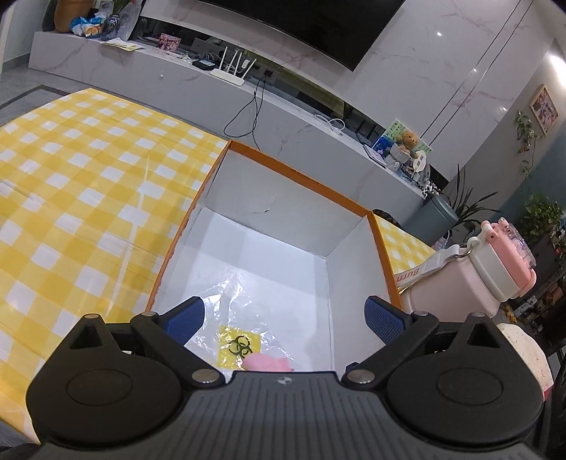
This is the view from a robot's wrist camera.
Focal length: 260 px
### At what distance from the camera does the yellow checked tablecloth at <88, 198> appear?
Approximately 0.28 m.

### At what distance from the camera does the orange-rimmed white box at <382, 248> appear?
Approximately 0.32 m.

### At what distance from the camera does the point at <368, 19> appear?
Approximately 1.05 m.

### At what distance from the camera does the point at <408, 104> appear?
Approximately 1.46 m.

### At what distance from the camera does the point at <310, 173> appear?
Approximately 1.57 m.

### At what distance from the camera does the point at <160, 102> appear?
Approximately 1.26 m.

### I'm trying to figure out if the point at <263, 270> or the point at <455, 221> is closer to the camera. Which?
I'd say the point at <263, 270>.

### Estimate how far from the lens the point at <292, 81> is.
Looks like 1.44 m.

